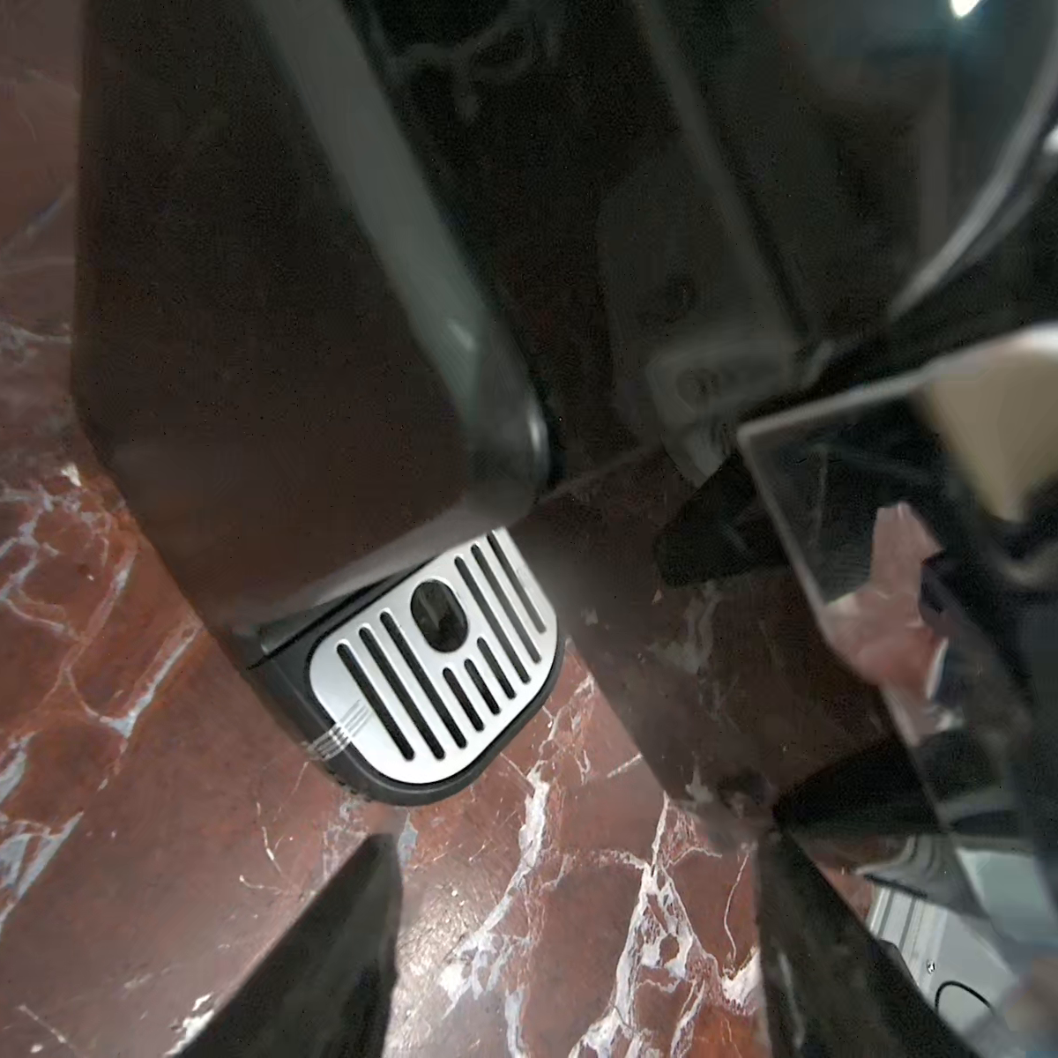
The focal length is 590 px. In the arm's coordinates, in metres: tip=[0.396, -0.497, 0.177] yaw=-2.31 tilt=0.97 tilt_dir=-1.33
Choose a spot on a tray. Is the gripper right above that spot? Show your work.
Tray: pixel (437, 672)
Where the gripper would land: (303, 779)
Gap right in the picture ≈ 0.037 m
Gap up in the picture ≈ 0.035 m
Picture right, in the arm's axes = (cos(yaw), sin(yaw)) = (cos(-2.31), sin(-2.31)) = (-0.674, -0.739)
Picture up, in the arm's axes = (-sin(yaw), cos(yaw)) = (0.739, -0.674)
Move = gap right × picture right + gap up × picture up = 0.037 × (-0.674, -0.739) + 0.035 × (0.739, -0.674) = (0.001, -0.051) m
Goal = tip + move = (0.396, -0.497) + (0.001, -0.051) = (0.397, -0.548) m
Length of the move = √(0.001² + (-0.051)²) = 0.051 m
Lined up (within 0.02 m)? 0.051 ≥ 0.02, so no
